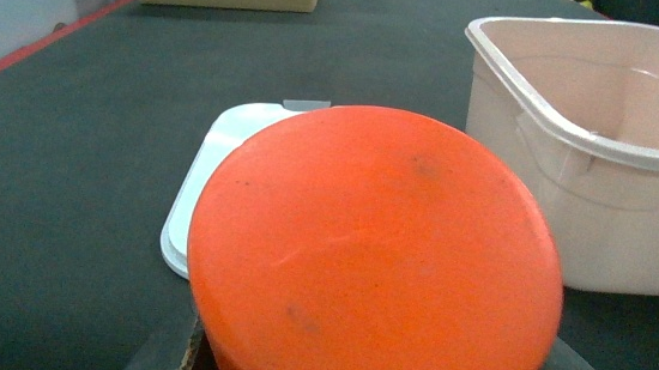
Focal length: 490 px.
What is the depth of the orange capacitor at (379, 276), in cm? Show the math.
Real size: about 4.9 cm
Edges: (188, 276), (561, 276)
Size in pixels = 561 - 188 = 373 px
Distance = focal length * real size / size in pixels = 490 * 4.9 / 373 = 6.4 cm
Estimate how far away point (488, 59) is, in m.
0.44
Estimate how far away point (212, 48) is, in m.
0.95
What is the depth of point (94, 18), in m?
1.16
